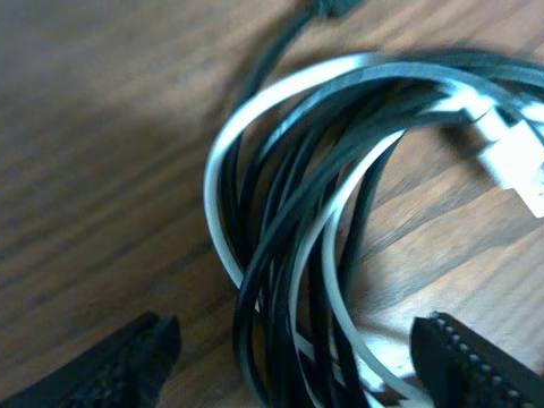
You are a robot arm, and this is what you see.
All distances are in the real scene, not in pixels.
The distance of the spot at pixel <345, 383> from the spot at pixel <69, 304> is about 8 centimetres.
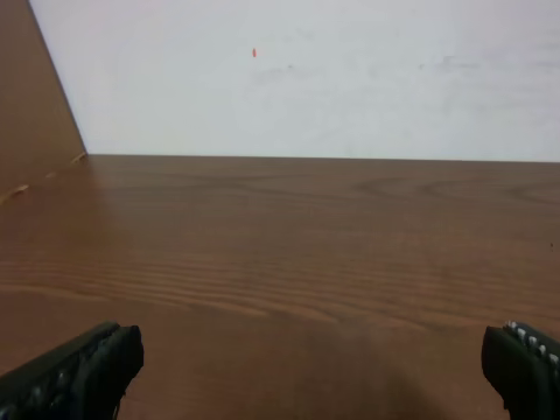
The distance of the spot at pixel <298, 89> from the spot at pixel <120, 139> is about 35 centimetres.
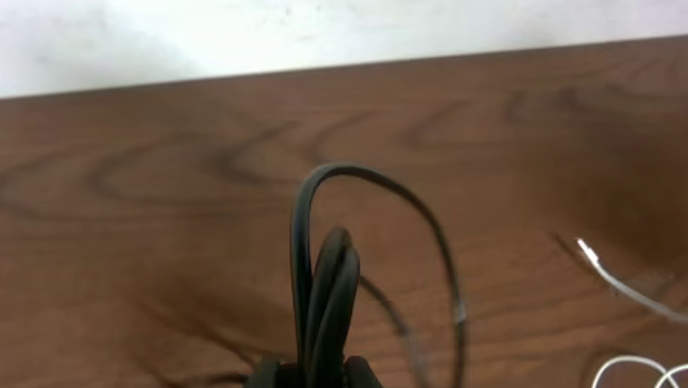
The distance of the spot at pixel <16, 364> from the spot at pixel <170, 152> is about 21 centimetres.
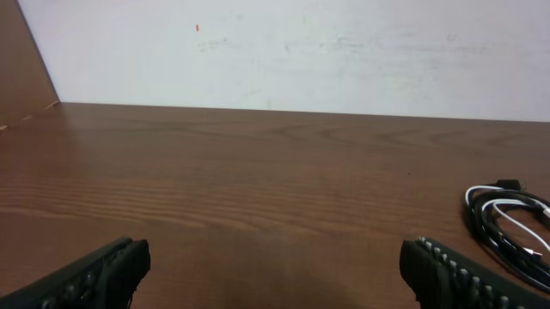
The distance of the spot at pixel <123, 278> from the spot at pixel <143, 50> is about 60 centimetres.
